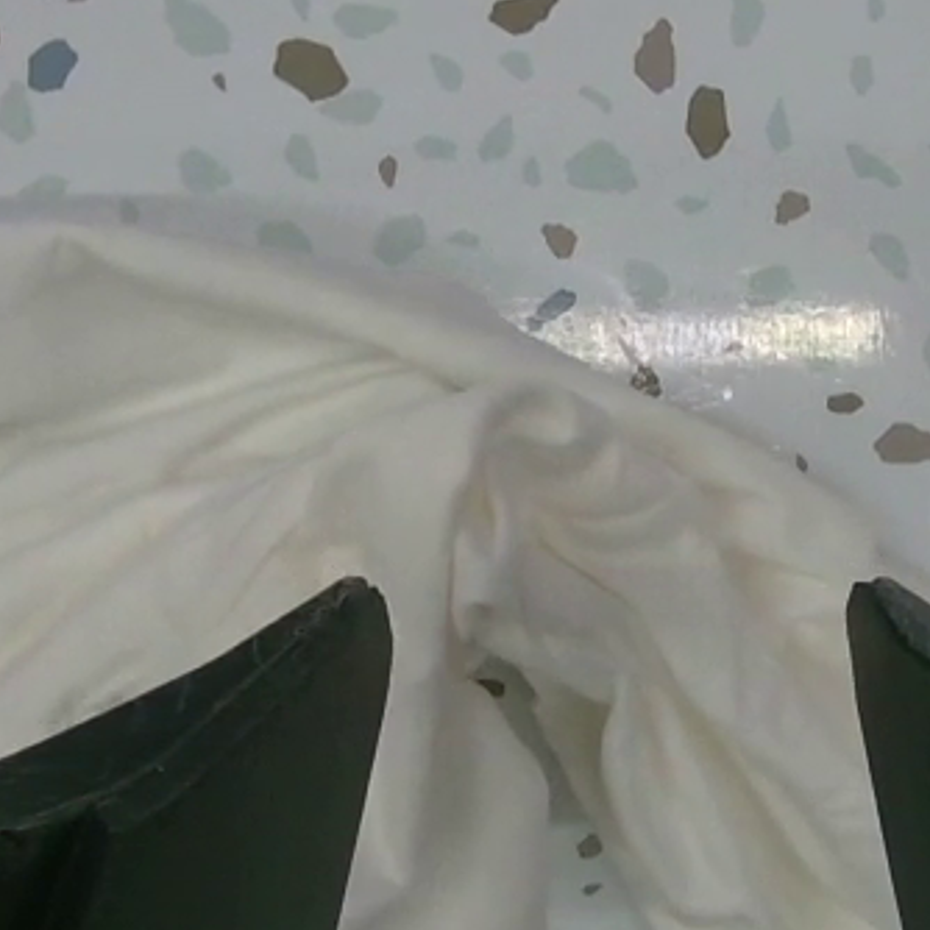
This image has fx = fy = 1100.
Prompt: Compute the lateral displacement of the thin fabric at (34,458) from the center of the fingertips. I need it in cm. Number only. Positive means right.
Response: -16.0

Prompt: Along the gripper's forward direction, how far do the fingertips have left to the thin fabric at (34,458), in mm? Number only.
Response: 112

